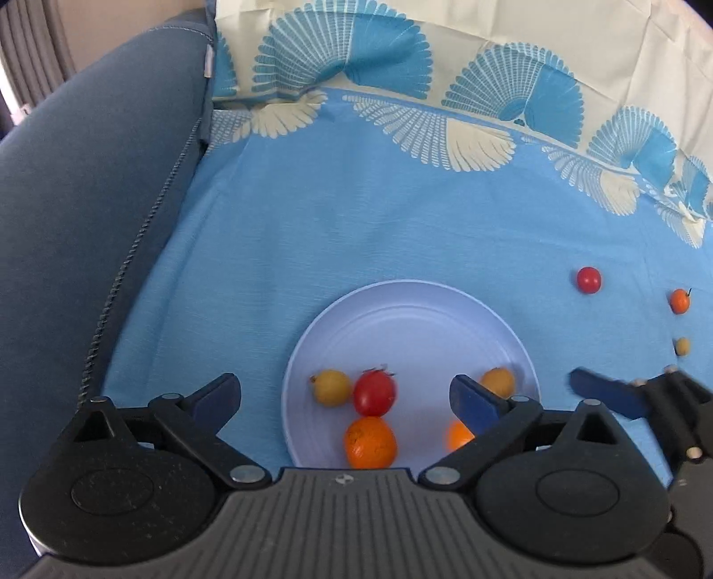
(1) Tell me the distance between the camera and the plate at (414, 307).
Solution: approx. 266 millimetres
(2) how far is it pixel (615, 152) to the plate at (414, 307)
Solution: approx. 566 millimetres
(3) Say the depth of pixel (330, 236).
Solution: approx. 309 millimetres
(4) Which is the closer of the two, pixel (123, 294) or pixel (428, 83)?
Solution: pixel (123, 294)
(5) Estimate depth: pixel (123, 346).
Solution: approx. 210 millimetres
(6) Pixel (393, 457) and pixel (615, 152): which of them is farther from the lens?
Solution: pixel (615, 152)
(7) How far off is pixel (345, 342) from whoever took this picture?
Solution: approx. 248 millimetres
